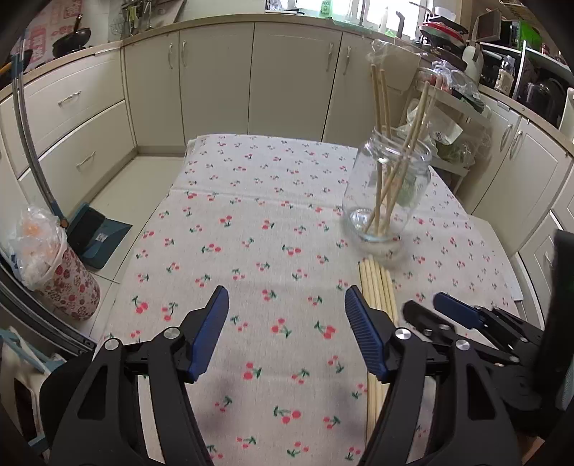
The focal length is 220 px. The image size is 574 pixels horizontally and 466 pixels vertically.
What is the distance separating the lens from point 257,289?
0.189m

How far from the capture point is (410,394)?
0.144 feet

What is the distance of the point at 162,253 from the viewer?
198 millimetres

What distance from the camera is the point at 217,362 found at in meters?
0.138

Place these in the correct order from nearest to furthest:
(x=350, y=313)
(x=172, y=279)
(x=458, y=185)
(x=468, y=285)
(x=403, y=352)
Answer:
(x=403, y=352), (x=350, y=313), (x=172, y=279), (x=468, y=285), (x=458, y=185)

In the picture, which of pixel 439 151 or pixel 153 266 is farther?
pixel 439 151

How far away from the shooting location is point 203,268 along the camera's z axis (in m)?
0.195

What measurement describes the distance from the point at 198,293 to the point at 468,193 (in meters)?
1.194

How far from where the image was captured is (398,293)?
0.199 m

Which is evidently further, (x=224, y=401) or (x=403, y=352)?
(x=224, y=401)

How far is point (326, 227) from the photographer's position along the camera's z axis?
25.5 centimetres

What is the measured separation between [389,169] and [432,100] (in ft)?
2.415

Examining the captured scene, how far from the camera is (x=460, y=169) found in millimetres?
739

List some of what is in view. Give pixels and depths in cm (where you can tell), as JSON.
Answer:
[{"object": "plastic bag", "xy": [37, 248]}, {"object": "clear glass jar", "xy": [389, 194]}, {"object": "dustpan", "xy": [97, 233], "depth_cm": 62.3}, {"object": "cherry-print tablecloth", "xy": [258, 229], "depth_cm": 23.8}]

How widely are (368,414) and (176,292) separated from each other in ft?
0.615

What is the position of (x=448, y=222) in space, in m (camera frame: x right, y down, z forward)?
(0.269, -0.018, 0.293)

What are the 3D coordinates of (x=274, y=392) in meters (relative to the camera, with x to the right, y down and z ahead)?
(-0.008, 0.114, 0.128)

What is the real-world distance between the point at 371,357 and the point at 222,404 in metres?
0.112
